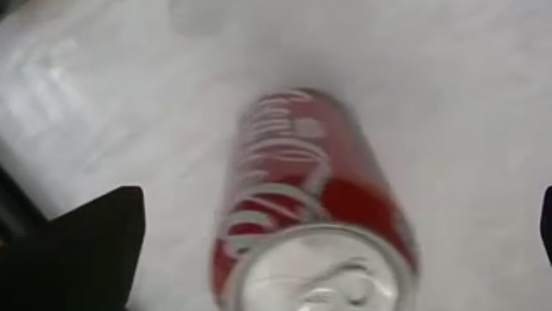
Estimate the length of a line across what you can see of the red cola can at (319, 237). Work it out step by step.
Real span ≈ 5.8 cm
Opposite edges: (221, 218), (415, 256)
Span in pixels = √((415 - 221)² + (256 - 218)²) = 198 px
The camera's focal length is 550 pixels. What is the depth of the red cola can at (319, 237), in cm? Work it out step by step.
Distance = focal length · real span / span in pixels = 550 · 5.8 / 198 = 16.1 cm
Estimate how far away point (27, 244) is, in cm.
7.9
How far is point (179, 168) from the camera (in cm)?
27.4
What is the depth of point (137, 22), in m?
0.250
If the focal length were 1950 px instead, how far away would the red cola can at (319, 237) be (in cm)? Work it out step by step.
Distance = focal length · real span / span in pixels = 1950 · 5.8 / 198 = 57.1 cm
